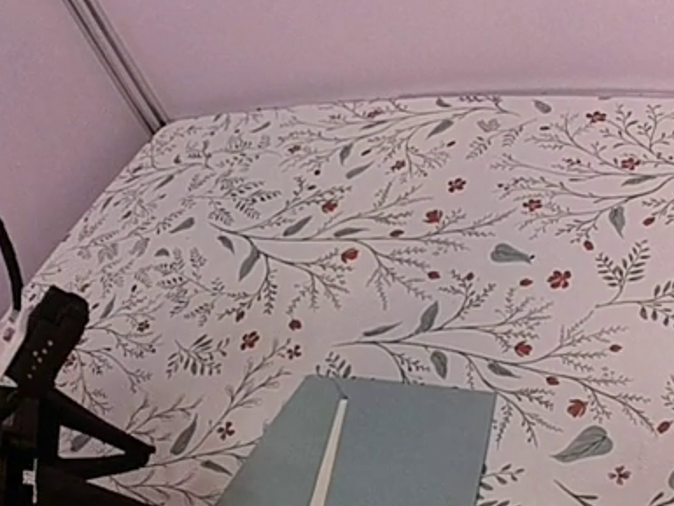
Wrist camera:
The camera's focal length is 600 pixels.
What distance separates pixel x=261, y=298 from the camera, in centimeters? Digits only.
48.7
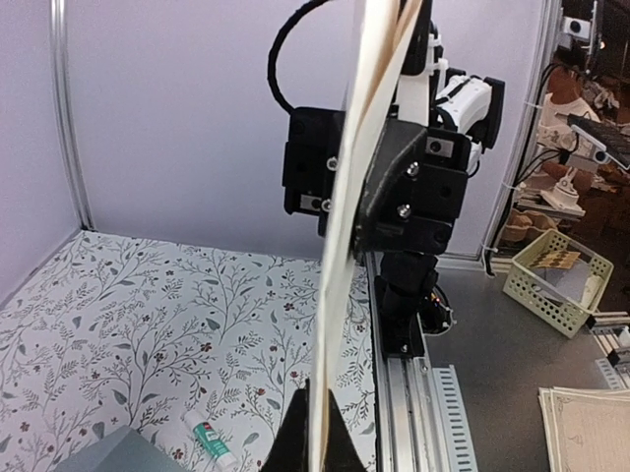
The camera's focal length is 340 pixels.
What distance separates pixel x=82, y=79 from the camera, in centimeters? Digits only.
58.8
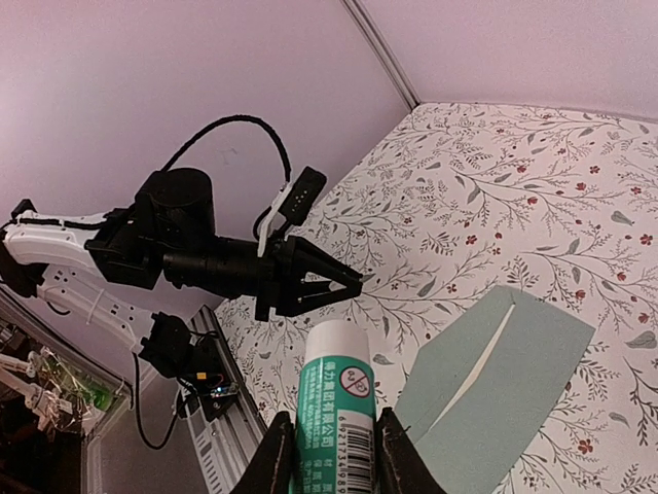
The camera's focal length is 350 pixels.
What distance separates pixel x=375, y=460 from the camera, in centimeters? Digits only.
7.3
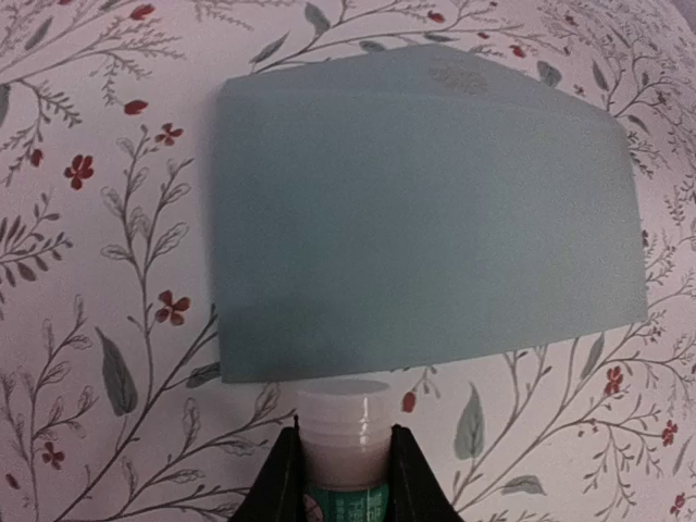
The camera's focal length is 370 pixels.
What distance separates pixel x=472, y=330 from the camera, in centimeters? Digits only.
14.4
